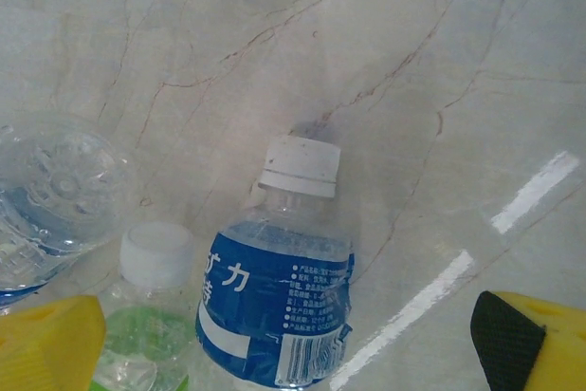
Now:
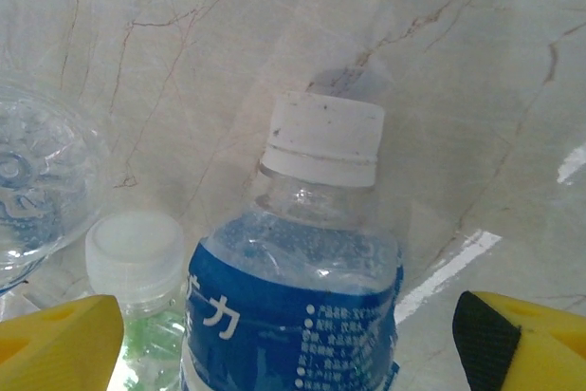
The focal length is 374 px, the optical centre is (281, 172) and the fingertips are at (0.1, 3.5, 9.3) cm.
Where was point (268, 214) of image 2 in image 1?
[265, 213]
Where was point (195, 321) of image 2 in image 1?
[215, 285]
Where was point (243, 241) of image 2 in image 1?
[250, 229]
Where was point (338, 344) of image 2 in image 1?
[311, 290]
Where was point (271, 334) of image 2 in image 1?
[270, 284]
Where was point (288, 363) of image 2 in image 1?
[280, 303]
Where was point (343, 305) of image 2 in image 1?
[315, 265]
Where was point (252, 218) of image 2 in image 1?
[255, 216]
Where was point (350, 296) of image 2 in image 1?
[319, 261]
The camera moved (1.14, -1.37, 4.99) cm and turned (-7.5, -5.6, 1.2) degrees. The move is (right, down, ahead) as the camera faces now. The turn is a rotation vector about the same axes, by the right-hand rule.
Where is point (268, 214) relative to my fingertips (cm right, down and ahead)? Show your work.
In image 1: (265, 213)
Lens distortion: small
With the camera's turn undone = (265, 213) rotated by (7.5, 5.6, -1.2) degrees = (302, 164)
Parallax in y = 164 - 214 = -50 px
Pixels from centre = 164 - 172 = -8 px
Depth = (focal length * move down - pixels from centre * move ahead) / parallax = (374 * (-1.37) - (-8) * 4.99) / (-50) = (-512.38 - (-39.92)) / (-50) = -472.46 / (-50) = 9.4 cm
Right of the camera = (x - centre x) * depth / focal length = (268 - 281) * 9.4 / 374 = -0.3 cm
Down from the camera = (y - centre y) * depth / focal length = (214 - 172) * 9.4 / 374 = 1.1 cm
From the fingertips = (right, down, depth) - fingertips = (-0.3, 1.1, 9.4) - (0.1, 3.5, 9.3) = (-0.4, -2.4, 0.1) cm
If I closed now, would that point be between the fingertips? no
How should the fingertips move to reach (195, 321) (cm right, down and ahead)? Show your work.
In image 1: (215, 285)
Lens distortion: small
With the camera's turn undone = (215, 285) rotated by (7.5, 5.6, -1.2) degrees = (255, 233)
Parallax in y = 233 - 321 = -88 px
Pixels from centre = 233 - 172 = 61 px
Depth = (focal length * move down - pixels from centre * move ahead) / parallax = (374 * (-1.37) - 61 * 4.99) / (-88) = (-512.38 - 304.39) / (-88) = -816.77 / (-88) = 9.3 cm
Right of the camera = (x - centre x) * depth / focal length = (195 - 281) * 9.3 / 374 = -2.1 cm
Down from the camera = (y - centre y) * depth / focal length = (321 - 172) * 9.3 / 374 = 3.7 cm
From the fingertips = (right, down, depth) - fingertips = (-2.1, 3.7, 9.3) - (0.1, 3.5, 9.3) = (-2.2, 0.2, 0.0) cm
If I closed now, would that point be between the fingertips? maybe
